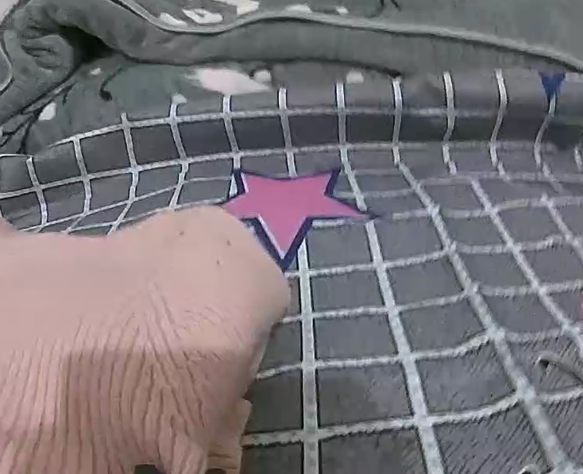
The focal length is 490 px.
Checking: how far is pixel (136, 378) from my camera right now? 5.4 inches
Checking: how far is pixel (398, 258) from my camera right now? 10.7 inches
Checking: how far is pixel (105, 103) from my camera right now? 15.4 inches
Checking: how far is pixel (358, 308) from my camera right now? 9.4 inches
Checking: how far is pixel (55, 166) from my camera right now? 14.8 inches
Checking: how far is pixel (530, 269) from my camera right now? 9.8 inches
